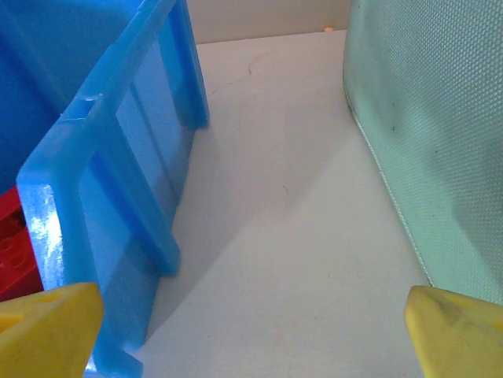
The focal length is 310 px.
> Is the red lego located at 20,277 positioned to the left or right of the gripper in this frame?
Left
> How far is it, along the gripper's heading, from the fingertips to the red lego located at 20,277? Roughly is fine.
6cm
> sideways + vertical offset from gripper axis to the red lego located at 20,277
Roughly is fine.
Left: 13cm, down: 4cm
